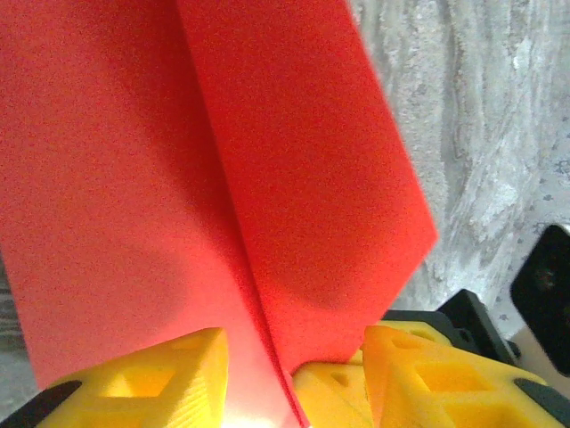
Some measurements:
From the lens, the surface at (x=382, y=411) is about 7.7 cm away.
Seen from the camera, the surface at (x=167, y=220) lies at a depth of 9.2 cm.
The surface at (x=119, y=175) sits 8.0 cm from the camera.
